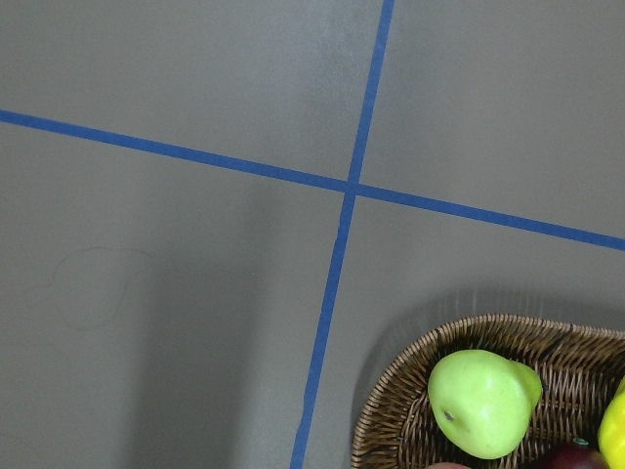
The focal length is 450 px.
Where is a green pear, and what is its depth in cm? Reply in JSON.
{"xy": [484, 395], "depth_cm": 31.8}
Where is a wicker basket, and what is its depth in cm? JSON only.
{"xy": [578, 361], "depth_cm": 36.9}
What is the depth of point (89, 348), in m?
0.372
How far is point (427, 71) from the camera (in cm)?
41.2
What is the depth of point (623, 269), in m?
0.399
